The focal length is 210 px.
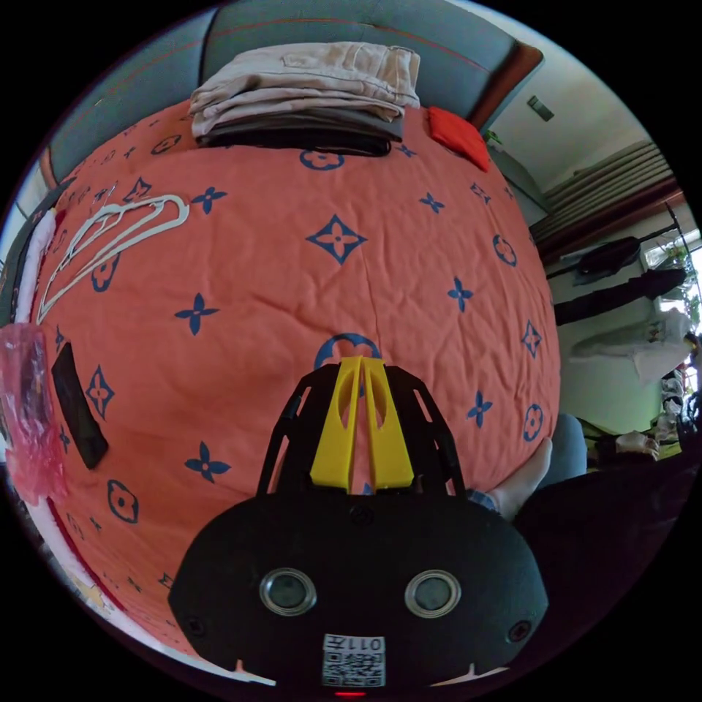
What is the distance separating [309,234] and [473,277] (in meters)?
0.278

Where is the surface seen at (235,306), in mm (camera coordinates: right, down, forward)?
(-143, -60, 216)

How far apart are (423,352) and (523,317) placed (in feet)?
0.893

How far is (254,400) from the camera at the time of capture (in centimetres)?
21.0

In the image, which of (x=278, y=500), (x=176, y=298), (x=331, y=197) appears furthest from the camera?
(x=331, y=197)

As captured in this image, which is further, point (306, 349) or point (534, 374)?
point (534, 374)

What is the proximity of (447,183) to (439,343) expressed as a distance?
381mm

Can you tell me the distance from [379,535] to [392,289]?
10.64 inches

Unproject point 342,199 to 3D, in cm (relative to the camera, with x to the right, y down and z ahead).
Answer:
(-2.0, -24.7, 26.7)

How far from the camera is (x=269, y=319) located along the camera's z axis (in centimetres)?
22.6

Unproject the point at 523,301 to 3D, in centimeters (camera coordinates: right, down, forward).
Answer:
(35.6, -11.6, 33.9)

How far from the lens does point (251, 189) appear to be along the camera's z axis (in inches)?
8.96

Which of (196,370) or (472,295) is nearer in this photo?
(196,370)

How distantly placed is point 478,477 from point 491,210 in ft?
1.940

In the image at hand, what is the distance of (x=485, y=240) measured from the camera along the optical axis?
13.17 inches

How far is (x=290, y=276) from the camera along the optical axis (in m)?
0.237

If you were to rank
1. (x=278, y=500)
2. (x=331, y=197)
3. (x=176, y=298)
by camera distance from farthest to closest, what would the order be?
(x=331, y=197)
(x=176, y=298)
(x=278, y=500)

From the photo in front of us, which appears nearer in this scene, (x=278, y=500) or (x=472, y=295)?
(x=278, y=500)

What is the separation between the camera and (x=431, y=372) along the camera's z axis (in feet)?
0.883

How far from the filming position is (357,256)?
26.3 cm

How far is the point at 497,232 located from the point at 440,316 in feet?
1.016

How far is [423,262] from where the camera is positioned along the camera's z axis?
288 mm

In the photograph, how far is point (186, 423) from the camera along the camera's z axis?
182 millimetres
